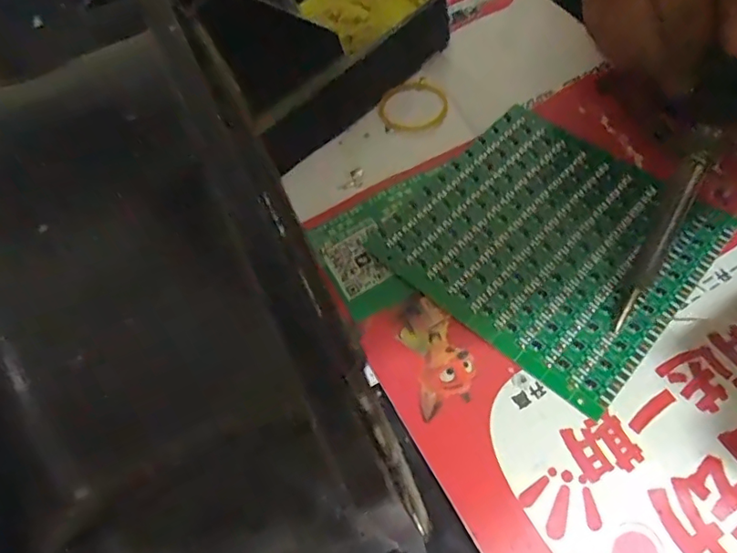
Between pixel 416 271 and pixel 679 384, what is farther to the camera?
pixel 416 271

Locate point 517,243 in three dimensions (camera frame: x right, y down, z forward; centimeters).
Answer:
(5.4, -1.2, 18.8)

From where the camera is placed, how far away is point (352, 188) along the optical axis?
21.8 centimetres

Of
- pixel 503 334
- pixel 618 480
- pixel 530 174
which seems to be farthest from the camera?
pixel 530 174

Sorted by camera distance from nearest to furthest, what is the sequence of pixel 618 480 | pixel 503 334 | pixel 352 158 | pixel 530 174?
1. pixel 618 480
2. pixel 503 334
3. pixel 530 174
4. pixel 352 158

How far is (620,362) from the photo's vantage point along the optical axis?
0.160 meters

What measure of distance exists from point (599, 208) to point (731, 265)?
0.162 ft

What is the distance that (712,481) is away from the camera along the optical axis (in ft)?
0.466

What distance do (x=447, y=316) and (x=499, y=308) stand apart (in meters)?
0.018

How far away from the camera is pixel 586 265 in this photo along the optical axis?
0.180 meters

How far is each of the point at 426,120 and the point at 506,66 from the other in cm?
5.2

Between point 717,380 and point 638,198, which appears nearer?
point 717,380

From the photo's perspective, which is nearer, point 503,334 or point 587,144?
point 503,334

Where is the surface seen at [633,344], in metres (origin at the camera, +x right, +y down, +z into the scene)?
(0.085, 0.022, 0.162)

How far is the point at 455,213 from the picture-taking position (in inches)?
7.83

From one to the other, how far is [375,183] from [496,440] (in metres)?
0.113

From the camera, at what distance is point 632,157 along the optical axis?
201 millimetres

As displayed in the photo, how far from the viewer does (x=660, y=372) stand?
0.161m

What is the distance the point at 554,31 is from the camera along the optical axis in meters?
0.254

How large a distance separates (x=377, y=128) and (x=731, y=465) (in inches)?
7.19

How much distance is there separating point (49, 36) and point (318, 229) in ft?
0.662

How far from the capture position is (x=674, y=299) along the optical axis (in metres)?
0.168

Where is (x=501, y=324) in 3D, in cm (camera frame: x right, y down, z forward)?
(4.5, 1.6, 17.4)
